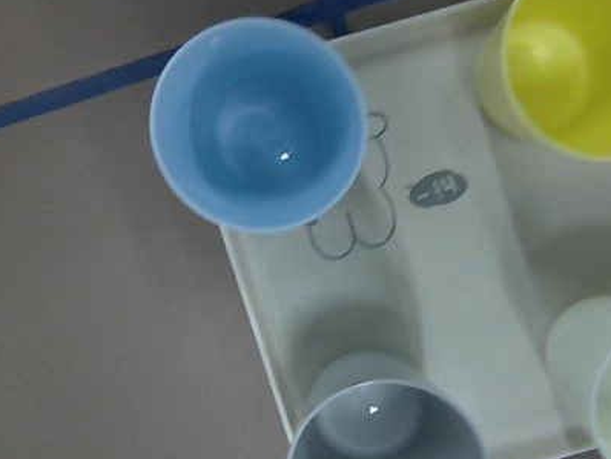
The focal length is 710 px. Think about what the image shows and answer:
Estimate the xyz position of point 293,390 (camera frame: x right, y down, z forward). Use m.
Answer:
(-0.006, 0.078, 0.343)

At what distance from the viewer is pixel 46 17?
329 millimetres

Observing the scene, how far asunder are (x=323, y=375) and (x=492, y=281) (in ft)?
0.302

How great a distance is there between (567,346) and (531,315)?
0.038m

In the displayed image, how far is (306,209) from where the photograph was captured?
25.3 centimetres

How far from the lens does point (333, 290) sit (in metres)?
0.339

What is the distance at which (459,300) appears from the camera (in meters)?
0.339

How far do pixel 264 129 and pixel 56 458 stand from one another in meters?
0.190

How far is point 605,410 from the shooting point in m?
0.307

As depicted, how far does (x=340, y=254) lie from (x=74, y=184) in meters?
0.128

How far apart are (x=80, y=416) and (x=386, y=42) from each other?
0.753 ft

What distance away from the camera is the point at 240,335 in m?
0.341

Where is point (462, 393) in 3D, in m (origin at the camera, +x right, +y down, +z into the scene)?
(0.077, 0.080, 0.343)

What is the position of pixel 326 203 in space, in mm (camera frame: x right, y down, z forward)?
(7, -9, 251)

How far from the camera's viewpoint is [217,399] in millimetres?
344

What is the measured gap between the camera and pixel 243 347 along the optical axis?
34.2 centimetres

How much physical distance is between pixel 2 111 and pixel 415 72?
19.1 cm

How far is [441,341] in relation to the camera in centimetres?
34.1
